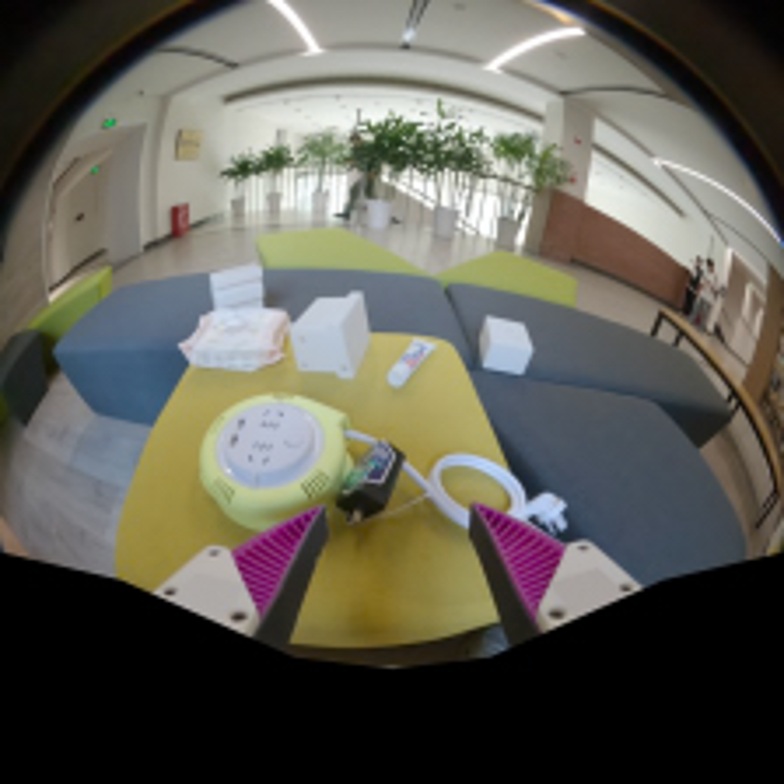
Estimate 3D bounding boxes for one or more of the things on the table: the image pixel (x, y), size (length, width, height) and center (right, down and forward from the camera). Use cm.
- black power adapter: [372, 477], [6.2, 3.8, 4.8], [-1.7, 7.9, 24.8] cm

